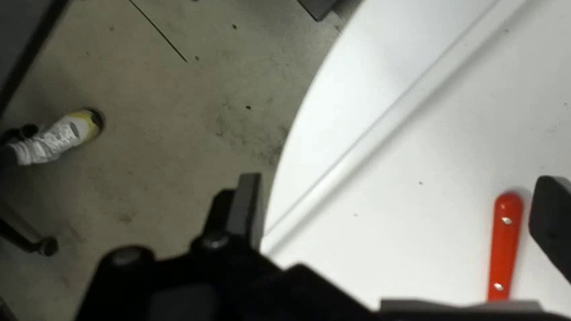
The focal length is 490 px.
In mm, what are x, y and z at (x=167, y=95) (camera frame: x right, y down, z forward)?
(-340, -187, 1429)

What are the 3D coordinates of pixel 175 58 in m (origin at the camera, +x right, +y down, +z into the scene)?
(-0.308, -0.285, 1.380)

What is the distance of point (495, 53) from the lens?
0.998ft

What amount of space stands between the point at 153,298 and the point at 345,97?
0.931 feet

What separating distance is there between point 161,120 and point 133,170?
21.1 centimetres

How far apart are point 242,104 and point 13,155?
743 mm

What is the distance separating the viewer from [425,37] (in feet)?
1.063

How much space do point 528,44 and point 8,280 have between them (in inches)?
85.40

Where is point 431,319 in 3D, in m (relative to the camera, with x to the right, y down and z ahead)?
(0.028, 0.030, 0.094)

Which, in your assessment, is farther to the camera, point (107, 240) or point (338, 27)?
point (107, 240)

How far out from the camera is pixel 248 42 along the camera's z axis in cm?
127.1

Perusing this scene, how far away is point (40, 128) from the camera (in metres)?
1.672

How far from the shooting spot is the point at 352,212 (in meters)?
0.385

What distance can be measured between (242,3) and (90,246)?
1.026 metres

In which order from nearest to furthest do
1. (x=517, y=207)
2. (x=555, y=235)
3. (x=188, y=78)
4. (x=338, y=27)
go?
(x=555, y=235) → (x=517, y=207) → (x=338, y=27) → (x=188, y=78)

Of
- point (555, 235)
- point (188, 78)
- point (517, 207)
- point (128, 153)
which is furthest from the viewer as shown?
point (128, 153)

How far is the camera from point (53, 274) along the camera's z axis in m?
1.871

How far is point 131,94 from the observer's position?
4.855 feet

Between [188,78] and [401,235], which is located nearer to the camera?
[401,235]

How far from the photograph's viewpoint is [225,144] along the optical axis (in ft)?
4.583

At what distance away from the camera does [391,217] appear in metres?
0.372

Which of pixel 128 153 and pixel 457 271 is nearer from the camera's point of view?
pixel 457 271

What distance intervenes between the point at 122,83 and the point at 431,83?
1.320 meters
